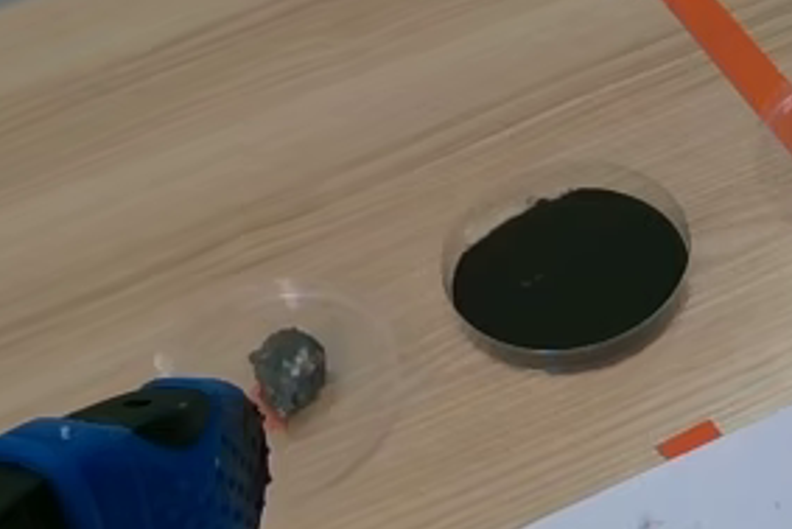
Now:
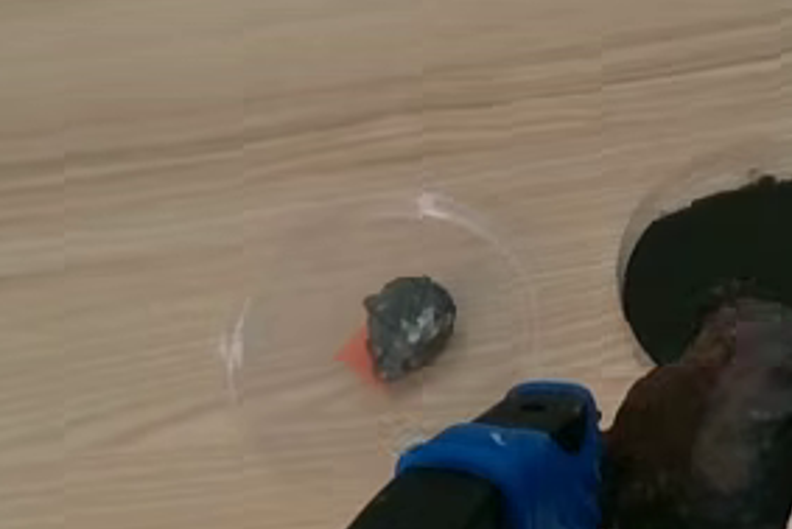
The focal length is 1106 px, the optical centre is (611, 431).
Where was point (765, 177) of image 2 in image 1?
[540, 200]
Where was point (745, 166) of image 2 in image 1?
[523, 197]
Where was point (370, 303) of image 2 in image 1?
[254, 357]
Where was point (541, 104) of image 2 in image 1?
[351, 200]
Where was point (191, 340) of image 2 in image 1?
hidden
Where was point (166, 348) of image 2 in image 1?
hidden
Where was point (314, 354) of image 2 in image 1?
hidden
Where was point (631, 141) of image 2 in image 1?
[429, 205]
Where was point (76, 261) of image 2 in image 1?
out of view
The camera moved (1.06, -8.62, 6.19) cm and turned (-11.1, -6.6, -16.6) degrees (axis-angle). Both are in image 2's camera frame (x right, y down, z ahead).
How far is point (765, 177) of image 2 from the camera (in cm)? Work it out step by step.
Same point in image 1: (540, 200)
Lens distortion: small
Without the rotation = (540, 200) rotated by (11.1, 6.6, 16.6) degrees = (772, -27)
Disparity in y = -27 - 177 = -204 px
Pixels from centre = -27 - 431 = -458 px
Depth = (focal length * move down - pixels from centre * move ahead) / disparity = (1106 * (-8.62) - (-458) * 6.19) / (-204) = (-9533.72 - (-2835.02)) / (-204) = -6698.7 / (-204) = 32.8 cm
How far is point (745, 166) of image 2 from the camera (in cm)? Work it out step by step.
Same point in image 1: (523, 197)
Lens distortion: small
Without the rotation = (523, 197) rotated by (11.1, 6.6, 16.6) degrees = (755, -35)
Disparity in y = -35 - 166 = -201 px
Pixels from centre = -35 - 431 = -466 px
Depth = (focal length * move down - pixels from centre * move ahead) / disparity = (1106 * (-8.62) - (-466) * 6.19) / (-201) = (-9533.72 - (-2884.54)) / (-201) = -6649.18 / (-201) = 33.1 cm
